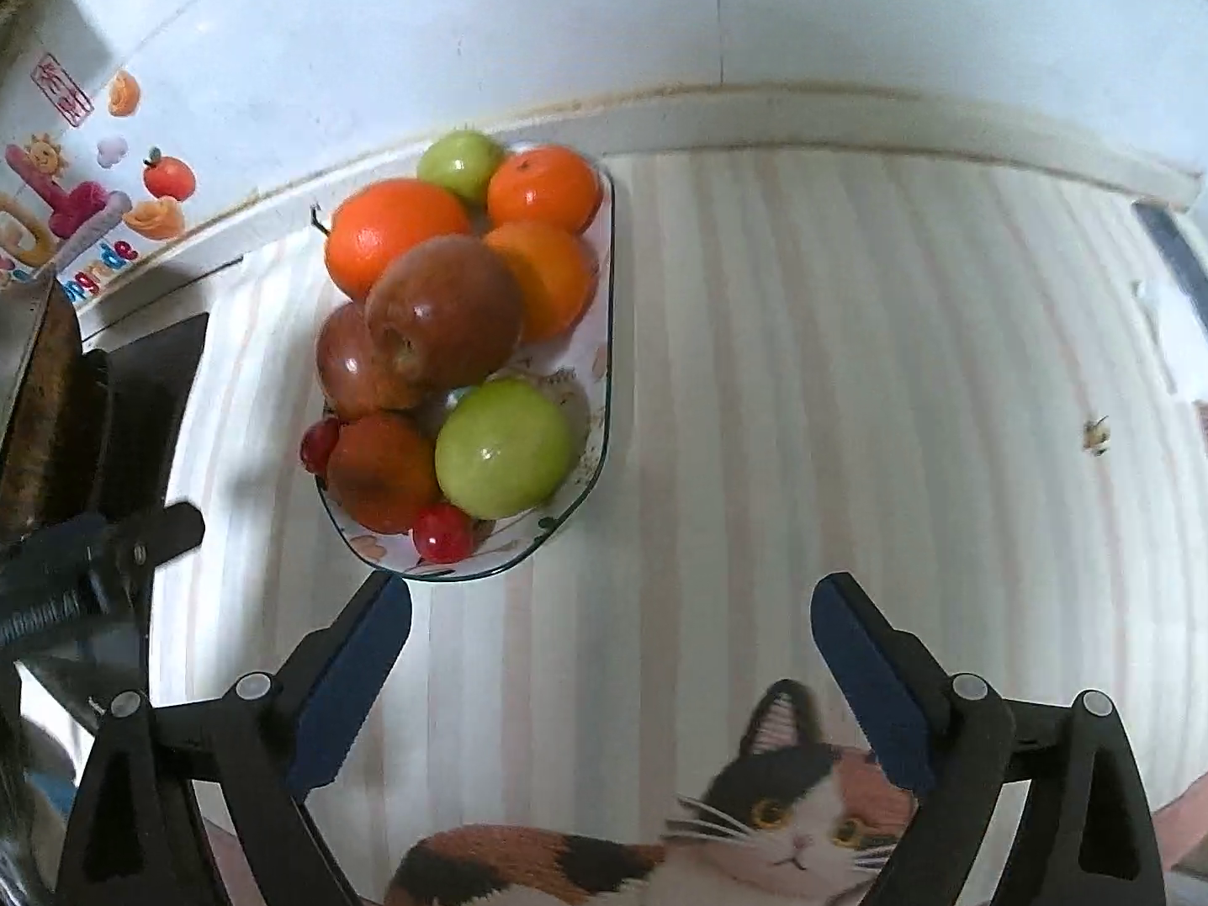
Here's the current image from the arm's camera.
Suppose the photo is turned upside down. Does the small red fruit located at (442,534) end up nearer the top than the dark red apple located at (446,306)?
Answer: Yes
Would it be wrong to call the small red fruit located at (442,534) the larger one compared with the large green apple located at (502,450)?
Answer: Yes
